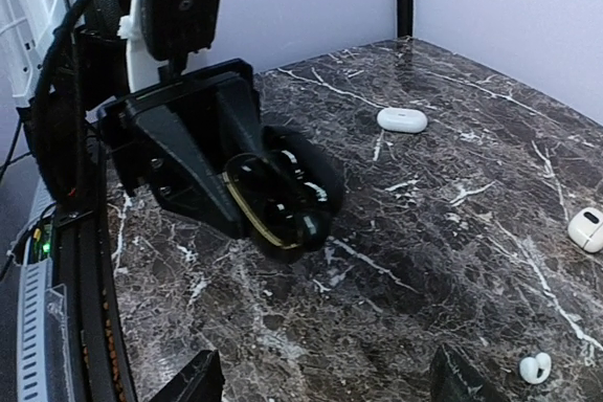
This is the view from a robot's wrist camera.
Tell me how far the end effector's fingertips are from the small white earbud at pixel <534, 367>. 20.4cm
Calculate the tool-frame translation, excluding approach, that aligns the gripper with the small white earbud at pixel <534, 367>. 15.0cm right; 11.9cm down
